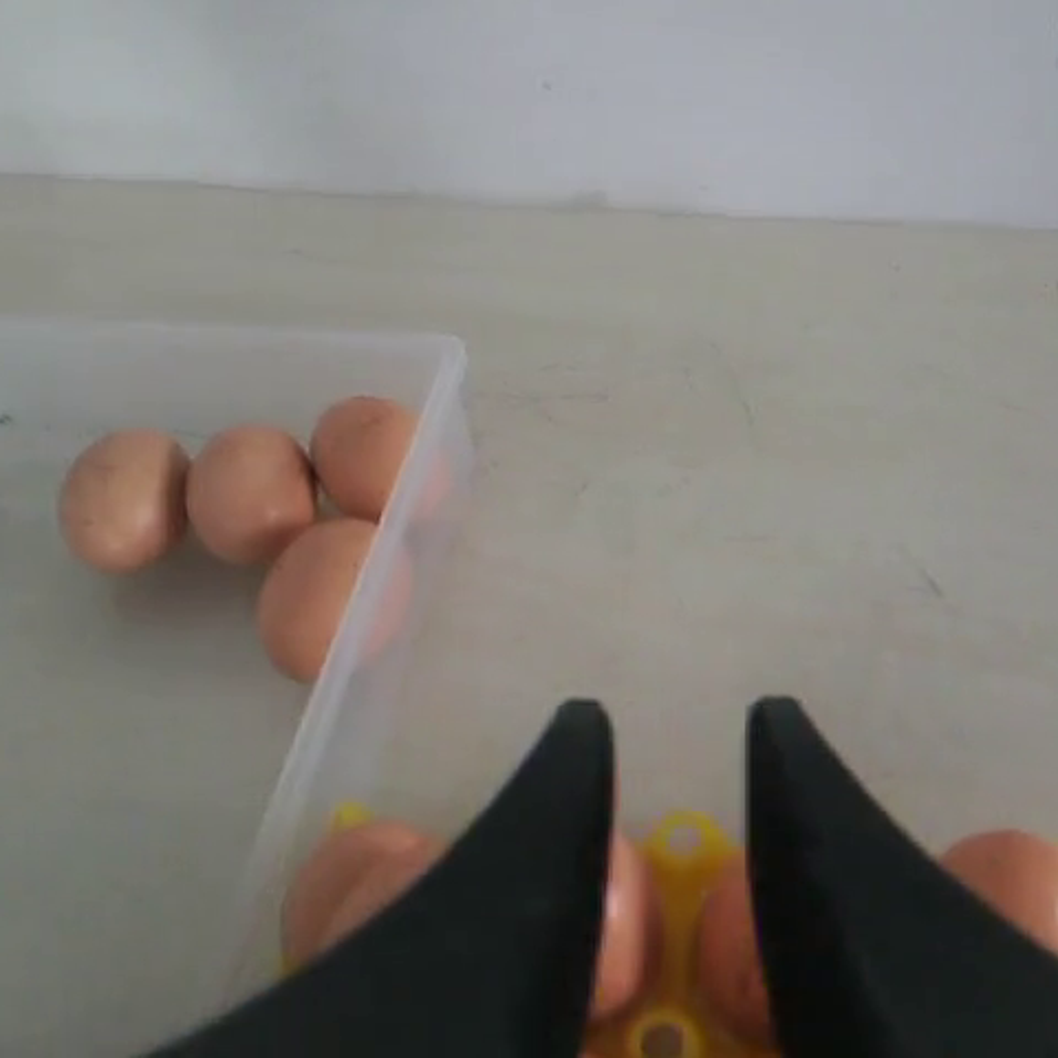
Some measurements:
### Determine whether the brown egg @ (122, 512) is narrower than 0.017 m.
No.

